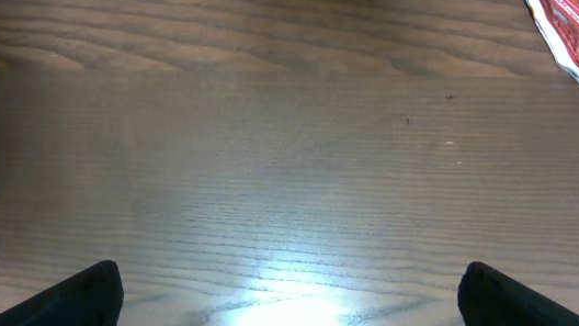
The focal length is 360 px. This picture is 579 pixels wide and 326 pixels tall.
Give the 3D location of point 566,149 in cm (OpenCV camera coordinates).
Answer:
(22.4, -1.1, 28.5)

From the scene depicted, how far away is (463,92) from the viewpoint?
0.279 m

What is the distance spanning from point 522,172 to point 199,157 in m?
0.259

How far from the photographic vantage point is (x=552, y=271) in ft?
0.960

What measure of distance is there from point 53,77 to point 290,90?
184 mm

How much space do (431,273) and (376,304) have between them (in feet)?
0.168

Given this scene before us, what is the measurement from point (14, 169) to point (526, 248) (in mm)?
417

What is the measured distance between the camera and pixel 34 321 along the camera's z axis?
0.065 meters

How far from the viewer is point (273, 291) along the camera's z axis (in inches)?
11.40

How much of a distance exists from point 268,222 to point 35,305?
22.0 cm

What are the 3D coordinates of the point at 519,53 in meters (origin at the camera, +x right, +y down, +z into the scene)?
(0.182, -0.087, 0.277)

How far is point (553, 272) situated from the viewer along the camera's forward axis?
0.961ft

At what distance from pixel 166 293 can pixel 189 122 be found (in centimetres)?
13.9

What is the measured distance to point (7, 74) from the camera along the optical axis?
10.69 inches

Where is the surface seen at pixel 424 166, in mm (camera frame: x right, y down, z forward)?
(108, 3, 283)

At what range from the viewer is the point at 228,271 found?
0.944 feet

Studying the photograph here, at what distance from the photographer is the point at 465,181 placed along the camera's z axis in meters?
0.285

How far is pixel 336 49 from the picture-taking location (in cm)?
27.5
